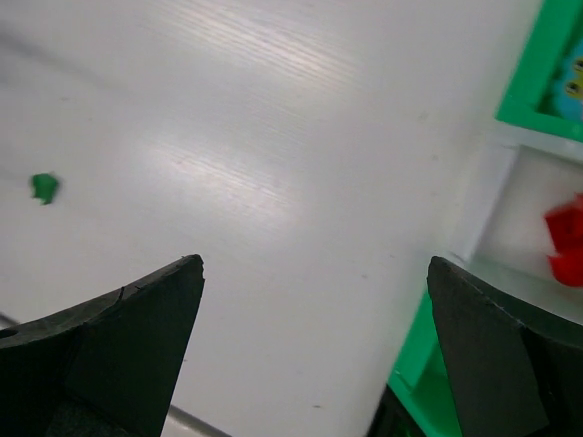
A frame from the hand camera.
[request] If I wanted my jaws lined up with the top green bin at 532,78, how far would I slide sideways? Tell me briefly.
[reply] About 145 millimetres to the right, I think.
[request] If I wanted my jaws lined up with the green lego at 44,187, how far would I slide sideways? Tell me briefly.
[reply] About 300 millimetres to the left, I think.
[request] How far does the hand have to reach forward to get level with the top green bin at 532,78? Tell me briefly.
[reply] 165 millimetres along the approach axis.
